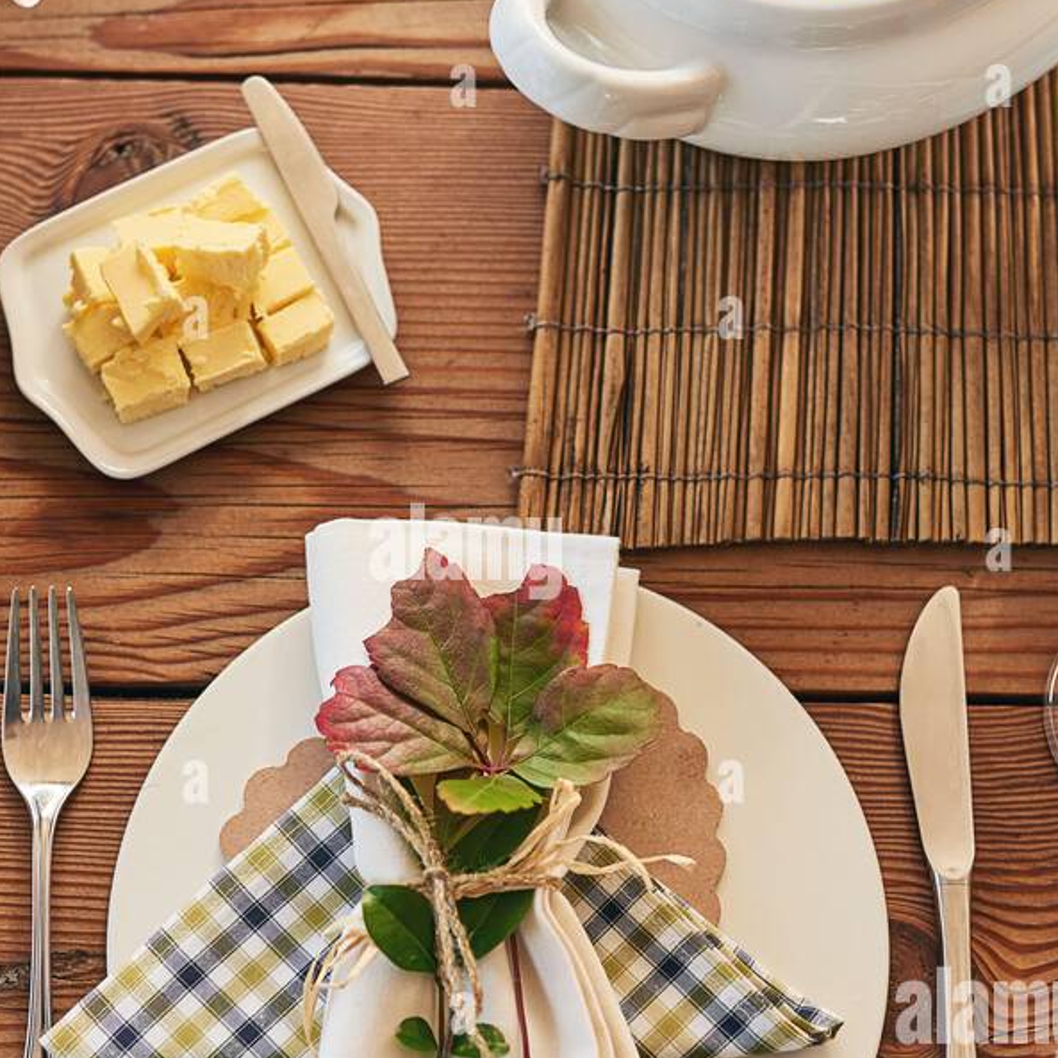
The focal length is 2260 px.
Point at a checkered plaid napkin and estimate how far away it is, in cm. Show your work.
Position in the image: (302, 910)
Edges: (57, 1023), (823, 1008)
Size in the image = sqrt((823 - 57)^2 + (1023 - 1008)^2) = 766 px
Actual size: about 24.3 cm
Distance from the camera = focal length * actual size / size in the image = 2260 * 24.3 / 766 = 71.7 cm
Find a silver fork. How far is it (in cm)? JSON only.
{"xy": [41, 787], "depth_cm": 74.6}
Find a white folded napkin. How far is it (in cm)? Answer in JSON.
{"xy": [584, 1057], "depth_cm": 69.2}
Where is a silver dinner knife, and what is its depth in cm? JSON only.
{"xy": [951, 894], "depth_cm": 74.2}
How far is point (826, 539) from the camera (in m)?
0.774
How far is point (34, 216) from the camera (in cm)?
79.0
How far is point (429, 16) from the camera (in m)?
0.806
